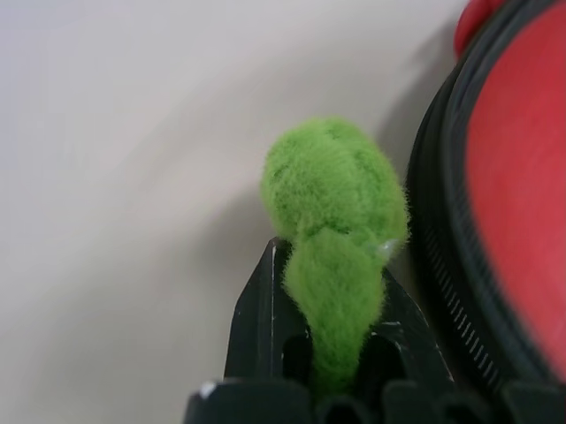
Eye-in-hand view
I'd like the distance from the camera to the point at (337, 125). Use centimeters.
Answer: about 8.0 centimetres
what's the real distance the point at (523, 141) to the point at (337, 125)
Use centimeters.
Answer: about 7.0 centimetres
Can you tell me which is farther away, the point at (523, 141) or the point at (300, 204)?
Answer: the point at (523, 141)
